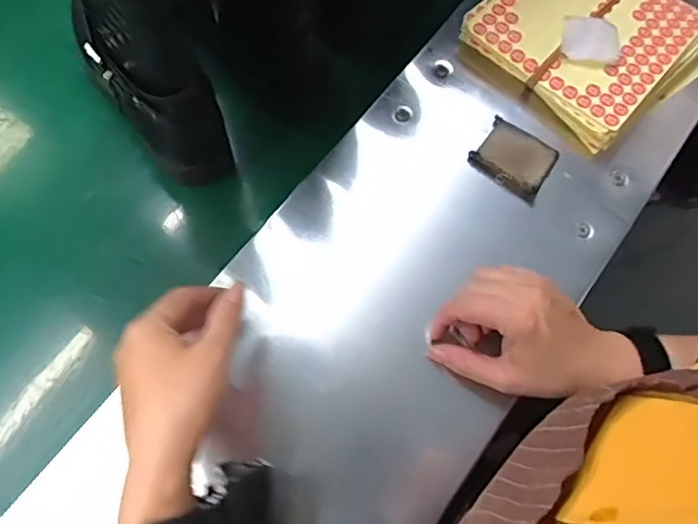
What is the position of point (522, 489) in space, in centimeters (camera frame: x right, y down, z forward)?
(8.7, 11.4, 29.2)

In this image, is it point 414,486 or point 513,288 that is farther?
point 414,486

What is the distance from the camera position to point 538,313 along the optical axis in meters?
0.402

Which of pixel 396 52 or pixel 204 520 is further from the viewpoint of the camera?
pixel 396 52

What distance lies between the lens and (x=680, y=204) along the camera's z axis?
140.5cm

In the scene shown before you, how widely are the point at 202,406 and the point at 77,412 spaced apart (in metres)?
0.717

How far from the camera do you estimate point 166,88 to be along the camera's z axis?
0.416 metres

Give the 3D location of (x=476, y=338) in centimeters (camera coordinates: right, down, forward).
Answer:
(9.6, 5.8, 43.8)

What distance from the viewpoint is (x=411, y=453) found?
804 millimetres

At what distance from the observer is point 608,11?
54.1 cm

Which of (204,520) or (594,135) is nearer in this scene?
(204,520)

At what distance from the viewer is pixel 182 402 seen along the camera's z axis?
1.040 feet

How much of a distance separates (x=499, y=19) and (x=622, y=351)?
0.311 meters

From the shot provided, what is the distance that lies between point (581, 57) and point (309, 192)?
34.8 centimetres

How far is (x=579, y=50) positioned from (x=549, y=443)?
1.207ft

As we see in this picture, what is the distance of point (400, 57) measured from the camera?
543mm

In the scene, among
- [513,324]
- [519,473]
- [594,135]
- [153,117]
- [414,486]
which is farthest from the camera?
[414,486]

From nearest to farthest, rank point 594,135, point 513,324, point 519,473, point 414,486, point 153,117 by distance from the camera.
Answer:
point 519,473 → point 513,324 → point 153,117 → point 594,135 → point 414,486

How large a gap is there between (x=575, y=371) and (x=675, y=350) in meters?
0.090

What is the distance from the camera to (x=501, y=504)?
29.1 cm

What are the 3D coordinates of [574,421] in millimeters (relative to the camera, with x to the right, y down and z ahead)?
(116, 82, 300)

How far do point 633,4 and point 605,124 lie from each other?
0.461 ft

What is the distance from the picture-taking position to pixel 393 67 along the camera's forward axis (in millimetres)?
543
